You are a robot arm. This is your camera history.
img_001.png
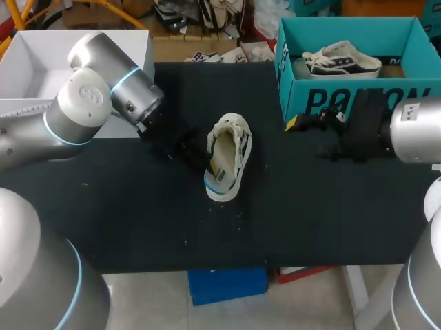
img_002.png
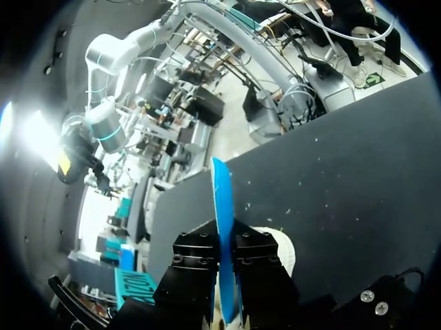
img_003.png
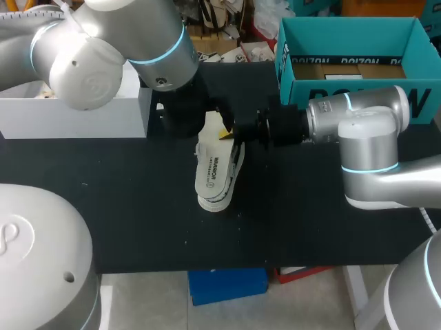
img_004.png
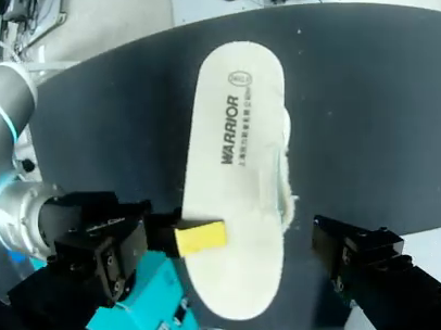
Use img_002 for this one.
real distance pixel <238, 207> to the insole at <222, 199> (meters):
0.16
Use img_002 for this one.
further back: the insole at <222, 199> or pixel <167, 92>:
pixel <167, 92>
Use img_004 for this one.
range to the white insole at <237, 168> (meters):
0.17
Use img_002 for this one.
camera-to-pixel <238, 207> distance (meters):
0.23
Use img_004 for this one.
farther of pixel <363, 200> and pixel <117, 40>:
pixel <117, 40>
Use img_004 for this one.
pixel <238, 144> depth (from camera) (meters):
0.17
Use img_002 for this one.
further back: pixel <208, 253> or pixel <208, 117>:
pixel <208, 117>
